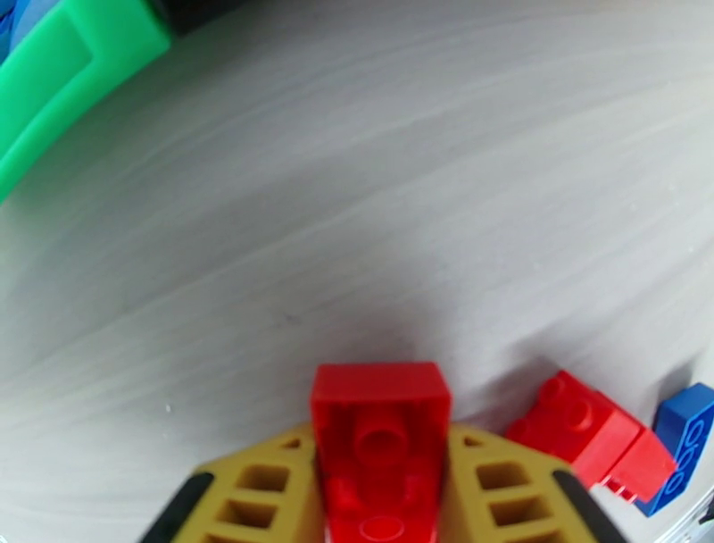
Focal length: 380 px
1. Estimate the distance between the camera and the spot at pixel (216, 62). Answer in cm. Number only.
8.5
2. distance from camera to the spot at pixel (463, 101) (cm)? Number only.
9.2
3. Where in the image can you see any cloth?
Not in this picture.
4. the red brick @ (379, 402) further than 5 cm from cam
Yes.
